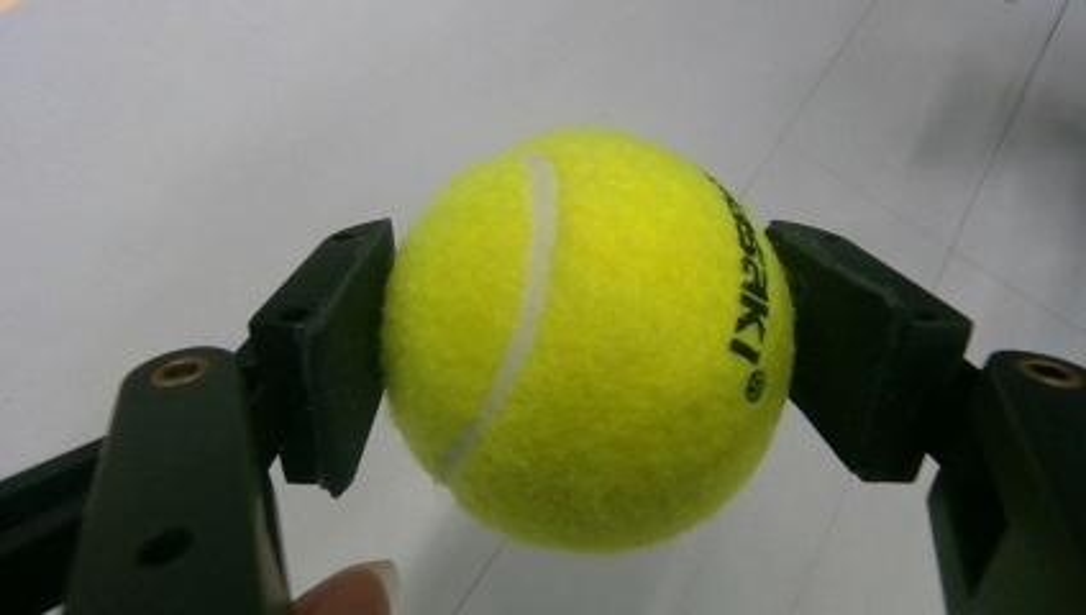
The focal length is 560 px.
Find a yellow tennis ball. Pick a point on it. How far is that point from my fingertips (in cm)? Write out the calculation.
Where the fingertips would meet: at (567, 283), depth ≈ 10.8 cm
Yellow tennis ball: at (585, 342), depth ≈ 5.8 cm
Forward = object depth - fingertip depth = 5.8 - 10.8 = -5.0 cm
Right of the fingertips ≈ 0.0 cm
Down from the fingertips ≈ 0.8 cm
Total distance = √(forward² + right² + down²) = √((-5.0)² + 0.0² + 0.8²) = 5.1 cm
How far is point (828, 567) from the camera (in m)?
0.194
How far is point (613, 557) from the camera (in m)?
0.185
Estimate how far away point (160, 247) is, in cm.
20.5
